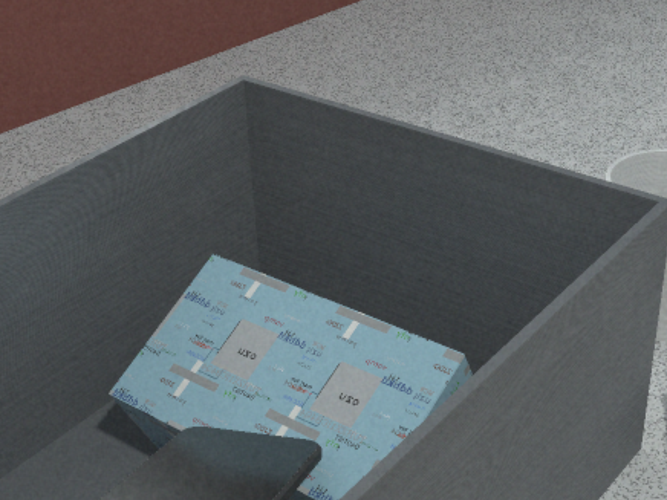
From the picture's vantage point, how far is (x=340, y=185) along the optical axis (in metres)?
0.78

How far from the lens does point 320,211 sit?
804 millimetres

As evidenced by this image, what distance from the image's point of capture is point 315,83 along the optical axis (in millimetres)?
1205

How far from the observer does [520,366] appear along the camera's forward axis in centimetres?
54.3

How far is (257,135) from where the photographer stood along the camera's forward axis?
80.9cm

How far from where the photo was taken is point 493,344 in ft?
2.49

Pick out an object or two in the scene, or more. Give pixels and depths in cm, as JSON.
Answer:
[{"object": "box", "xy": [286, 376], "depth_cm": 65.7}]

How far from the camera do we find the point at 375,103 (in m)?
1.16

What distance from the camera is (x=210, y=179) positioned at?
79.7 cm

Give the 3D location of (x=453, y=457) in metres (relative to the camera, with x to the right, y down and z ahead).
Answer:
(0.051, 0.088, 0.514)
